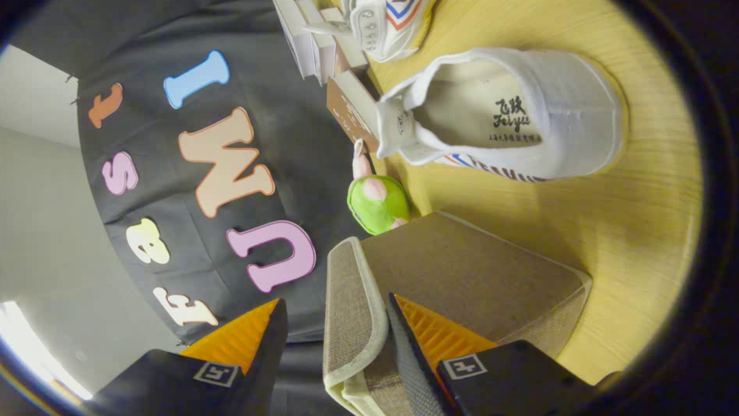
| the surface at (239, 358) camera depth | 76 mm |
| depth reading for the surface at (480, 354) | 73 mm |
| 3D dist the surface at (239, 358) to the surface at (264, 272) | 976 mm |
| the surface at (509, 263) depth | 191 mm |
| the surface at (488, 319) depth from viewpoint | 136 mm |
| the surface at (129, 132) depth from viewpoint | 679 mm |
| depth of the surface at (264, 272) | 949 mm |
